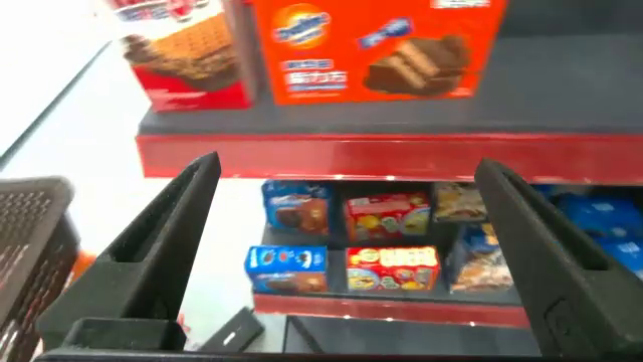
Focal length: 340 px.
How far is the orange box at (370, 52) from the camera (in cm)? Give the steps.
Physical size ≈ 16.7 cm
Endpoints: (263, 52), (488, 52)
Size in the image = 488 − 263 = 225 px
Depth = focal length × physical size / size in the image = 340 × 16.7 / 225 = 25.2 cm
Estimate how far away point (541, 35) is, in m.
0.333
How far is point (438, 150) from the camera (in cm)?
25.9
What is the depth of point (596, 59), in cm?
30.4
